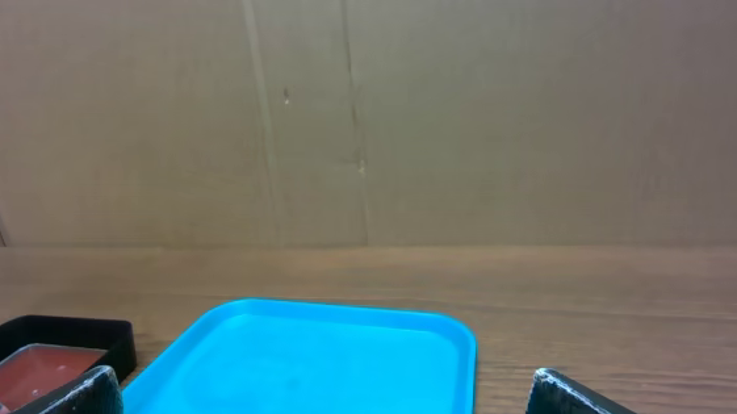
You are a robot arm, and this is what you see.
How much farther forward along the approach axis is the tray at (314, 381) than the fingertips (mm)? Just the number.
222
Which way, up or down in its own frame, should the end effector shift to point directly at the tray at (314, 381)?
down
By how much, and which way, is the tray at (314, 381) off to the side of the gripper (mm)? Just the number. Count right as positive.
-8
